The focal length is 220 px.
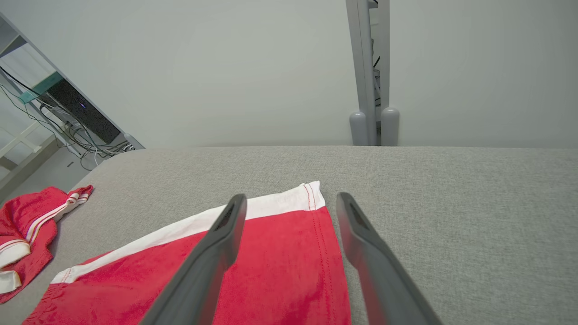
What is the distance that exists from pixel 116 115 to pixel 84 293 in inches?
33.50

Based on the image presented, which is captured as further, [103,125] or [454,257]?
[103,125]

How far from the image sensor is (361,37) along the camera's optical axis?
1.402 ft

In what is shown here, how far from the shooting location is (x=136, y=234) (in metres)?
0.313

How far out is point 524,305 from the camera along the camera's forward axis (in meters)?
0.155

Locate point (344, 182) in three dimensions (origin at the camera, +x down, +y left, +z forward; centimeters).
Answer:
(2.6, -7.3, 28.2)

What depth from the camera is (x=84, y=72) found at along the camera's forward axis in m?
0.717

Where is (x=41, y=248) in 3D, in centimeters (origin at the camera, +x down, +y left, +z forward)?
(13.9, 39.2, 33.6)

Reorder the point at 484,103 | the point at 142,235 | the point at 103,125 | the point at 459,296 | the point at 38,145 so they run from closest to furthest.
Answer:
the point at 459,296
the point at 142,235
the point at 484,103
the point at 103,125
the point at 38,145

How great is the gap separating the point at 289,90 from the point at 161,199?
0.377 meters

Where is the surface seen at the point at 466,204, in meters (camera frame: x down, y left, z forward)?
(0.044, -0.189, 0.227)

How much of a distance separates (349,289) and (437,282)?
0.074 m

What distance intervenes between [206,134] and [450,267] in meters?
0.771

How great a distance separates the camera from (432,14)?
1.184ft

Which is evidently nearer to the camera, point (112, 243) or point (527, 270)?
point (527, 270)

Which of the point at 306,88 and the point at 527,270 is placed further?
the point at 306,88

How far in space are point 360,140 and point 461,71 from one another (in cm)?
25.6

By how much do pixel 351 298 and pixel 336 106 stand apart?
445 mm

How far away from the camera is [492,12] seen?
1.067 feet

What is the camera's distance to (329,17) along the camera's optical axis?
41.5cm

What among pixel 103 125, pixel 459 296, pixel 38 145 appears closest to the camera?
pixel 459 296

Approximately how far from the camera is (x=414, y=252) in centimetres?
20.5

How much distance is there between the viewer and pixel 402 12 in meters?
0.377
